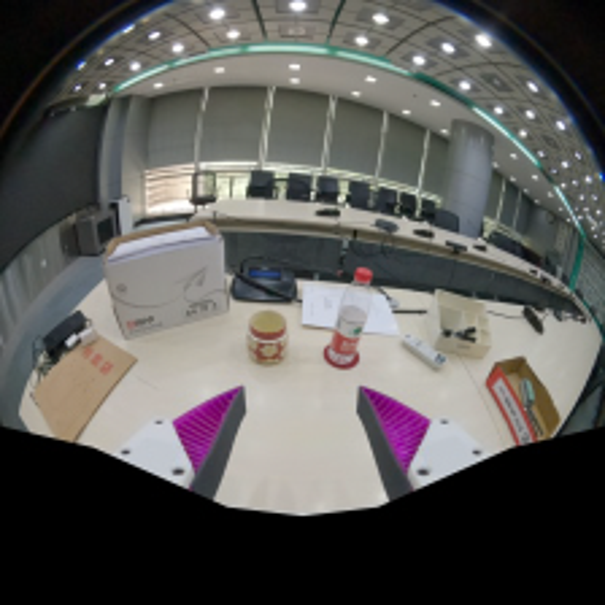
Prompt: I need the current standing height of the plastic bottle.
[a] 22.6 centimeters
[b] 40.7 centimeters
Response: a

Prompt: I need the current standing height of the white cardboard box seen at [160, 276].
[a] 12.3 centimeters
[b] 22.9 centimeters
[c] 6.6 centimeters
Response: b

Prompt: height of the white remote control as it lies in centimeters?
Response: 2.5 centimeters

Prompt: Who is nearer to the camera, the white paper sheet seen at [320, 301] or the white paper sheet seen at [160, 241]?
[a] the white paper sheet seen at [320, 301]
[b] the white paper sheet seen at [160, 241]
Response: b

